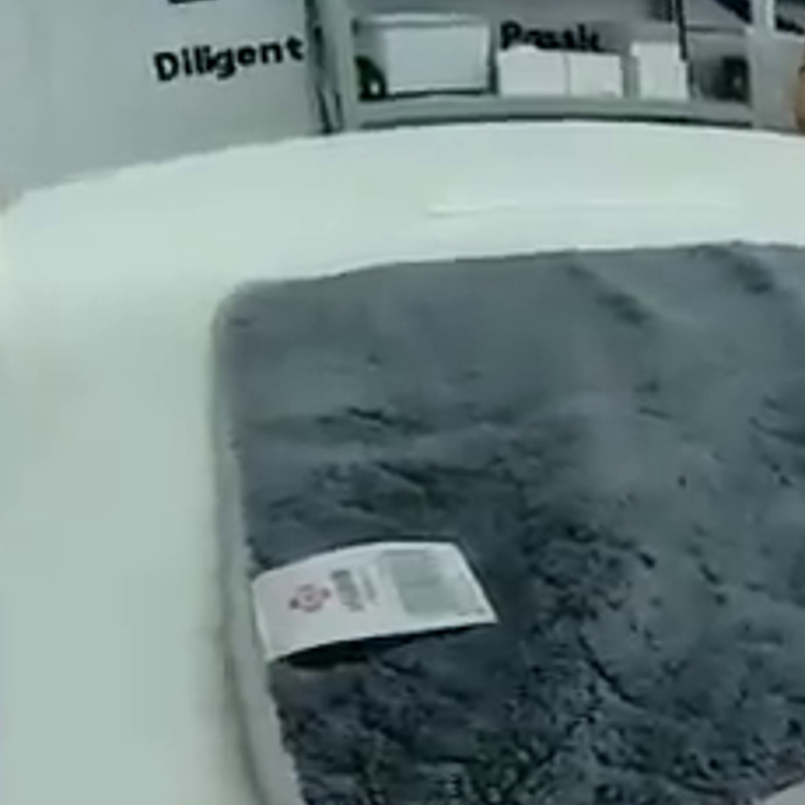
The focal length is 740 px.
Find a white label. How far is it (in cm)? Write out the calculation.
Pixel: (358, 593)
Endpoints: (258, 613), (472, 576)
Size in the image = sqrt((472 - 258)^2 + (613 - 576)^2) = 217 px
Real size: about 5.2 cm
Depth = focal length * real size / size in the image = 740 * 5.2 / 217 = 17.7 cm
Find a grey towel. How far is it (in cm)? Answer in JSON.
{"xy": [785, 505], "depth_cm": 17.8}
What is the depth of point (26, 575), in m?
0.202
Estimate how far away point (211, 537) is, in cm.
20.6
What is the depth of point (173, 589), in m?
0.190
